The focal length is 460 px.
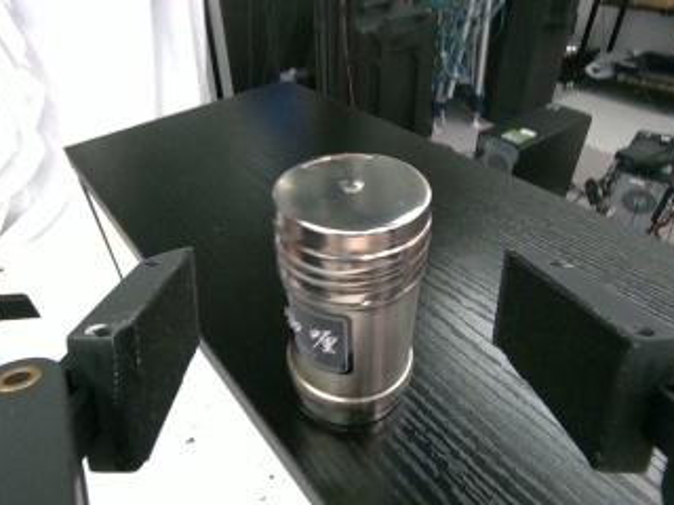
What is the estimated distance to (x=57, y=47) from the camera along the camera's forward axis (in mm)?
1497

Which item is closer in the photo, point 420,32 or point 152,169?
point 152,169

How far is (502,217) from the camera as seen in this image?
248mm

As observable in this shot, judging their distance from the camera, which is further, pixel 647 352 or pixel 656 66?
pixel 656 66

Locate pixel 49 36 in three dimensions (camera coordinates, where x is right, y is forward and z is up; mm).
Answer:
(-970, 1468, 730)

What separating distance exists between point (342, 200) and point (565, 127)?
1.710 metres

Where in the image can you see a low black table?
(533, 243)

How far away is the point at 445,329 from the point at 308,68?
214.4 cm

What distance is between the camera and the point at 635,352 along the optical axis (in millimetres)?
68

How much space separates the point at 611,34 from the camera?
110.71 inches

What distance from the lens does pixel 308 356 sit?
13.6 centimetres

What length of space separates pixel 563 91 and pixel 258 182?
3.004 meters

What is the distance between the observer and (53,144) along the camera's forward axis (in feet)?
5.294

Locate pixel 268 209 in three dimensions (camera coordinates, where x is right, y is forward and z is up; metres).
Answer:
(-0.039, 0.258, 0.024)

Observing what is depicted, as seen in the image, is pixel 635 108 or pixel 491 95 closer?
pixel 491 95

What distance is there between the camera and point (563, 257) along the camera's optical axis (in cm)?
22.3

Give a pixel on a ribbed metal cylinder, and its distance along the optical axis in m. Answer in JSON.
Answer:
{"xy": [350, 285], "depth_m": 0.113}

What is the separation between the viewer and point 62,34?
1.490 metres

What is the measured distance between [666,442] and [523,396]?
98 mm
